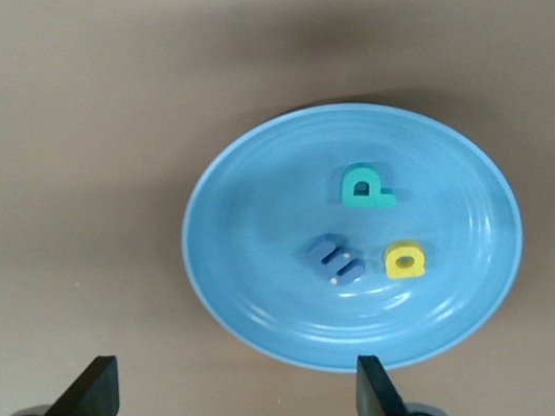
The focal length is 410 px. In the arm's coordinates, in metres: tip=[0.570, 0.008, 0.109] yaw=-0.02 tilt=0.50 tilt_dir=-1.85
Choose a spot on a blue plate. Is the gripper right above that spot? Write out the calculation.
Blue plate: pixel (264, 201)
Spot straight below the gripper: (271, 214)
Gap right in the image: about -0.004 m
Gap up in the image: about 0.010 m
Image right, in the arm's axes = (cos(yaw), sin(yaw)) = (cos(-0.02), sin(-0.02)) = (1.000, -0.020)
Image up, in the arm's axes = (-sin(yaw), cos(yaw)) = (0.020, 1.000)
Move = gap right * image right + gap up * image up = -0.004 * (1.000, -0.020) + 0.010 * (0.020, 1.000) = (-0.004, 0.010) m
Target = tip + move = (0.570, 0.008) + (-0.004, 0.010) = (0.566, 0.018) m
Distance to move = sqrt((-0.004)^2 + 0.010^2) = 0.011 m
Lined up (within 0.02 m)? 0.011 < 0.02, so yes
